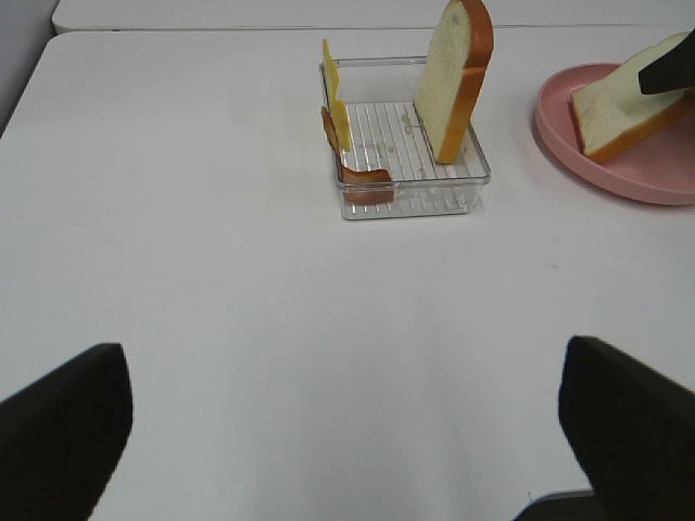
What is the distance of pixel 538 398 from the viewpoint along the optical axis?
378 millimetres

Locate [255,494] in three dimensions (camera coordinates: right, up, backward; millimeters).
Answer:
(-55, -157, -329)

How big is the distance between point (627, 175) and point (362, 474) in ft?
1.27

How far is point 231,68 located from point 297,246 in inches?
10.99

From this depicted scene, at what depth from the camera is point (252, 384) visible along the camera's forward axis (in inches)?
14.78

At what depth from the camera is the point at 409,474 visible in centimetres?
34.0

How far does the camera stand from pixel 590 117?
555mm

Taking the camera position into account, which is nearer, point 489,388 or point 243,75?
point 489,388

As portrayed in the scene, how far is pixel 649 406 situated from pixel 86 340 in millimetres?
388

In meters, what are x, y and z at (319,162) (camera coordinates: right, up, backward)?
(-0.025, 0.074, -0.531)

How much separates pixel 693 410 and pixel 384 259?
0.37m

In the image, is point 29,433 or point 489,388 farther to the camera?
point 489,388

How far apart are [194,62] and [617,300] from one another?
20.05 inches

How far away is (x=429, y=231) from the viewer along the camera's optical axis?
478 millimetres

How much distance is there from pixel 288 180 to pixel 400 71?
0.19m

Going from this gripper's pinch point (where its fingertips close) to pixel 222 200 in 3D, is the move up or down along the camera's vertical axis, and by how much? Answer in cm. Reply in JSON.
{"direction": "up", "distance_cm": 6.5}

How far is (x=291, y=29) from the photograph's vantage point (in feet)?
2.27

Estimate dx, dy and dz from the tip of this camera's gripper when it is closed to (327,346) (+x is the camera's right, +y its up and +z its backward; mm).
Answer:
(-13, -50, -276)

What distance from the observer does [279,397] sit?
1.213 ft

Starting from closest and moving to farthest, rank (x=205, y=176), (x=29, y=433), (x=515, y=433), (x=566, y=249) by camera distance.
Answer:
(x=29, y=433) < (x=515, y=433) < (x=566, y=249) < (x=205, y=176)

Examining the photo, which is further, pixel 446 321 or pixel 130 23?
pixel 130 23

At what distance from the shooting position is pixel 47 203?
47.7 cm

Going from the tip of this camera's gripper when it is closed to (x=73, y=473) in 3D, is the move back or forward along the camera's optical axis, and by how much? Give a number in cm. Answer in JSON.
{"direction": "back", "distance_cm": 2.4}

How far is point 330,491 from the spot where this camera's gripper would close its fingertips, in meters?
0.25

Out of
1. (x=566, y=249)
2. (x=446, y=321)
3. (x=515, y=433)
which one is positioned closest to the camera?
(x=515, y=433)

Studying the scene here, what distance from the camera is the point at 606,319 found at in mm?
424

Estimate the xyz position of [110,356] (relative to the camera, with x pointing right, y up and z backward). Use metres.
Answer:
(-0.048, -0.024, -0.110)
